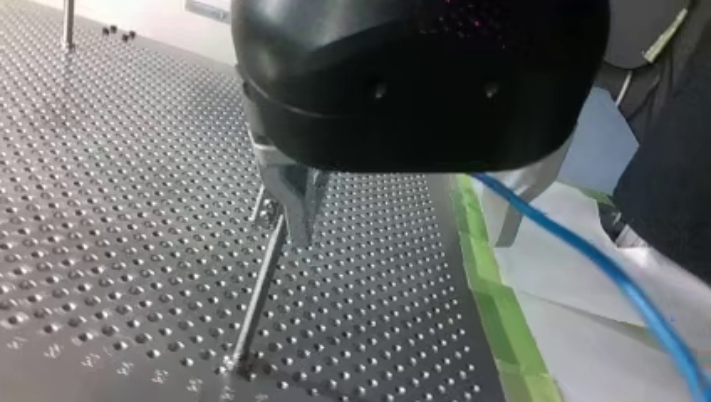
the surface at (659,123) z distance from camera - 0.871 m
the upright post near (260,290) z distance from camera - 0.294 m
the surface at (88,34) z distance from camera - 0.756 m
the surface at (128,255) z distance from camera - 0.377 m
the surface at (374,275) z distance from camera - 0.458 m
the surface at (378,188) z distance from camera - 0.626 m
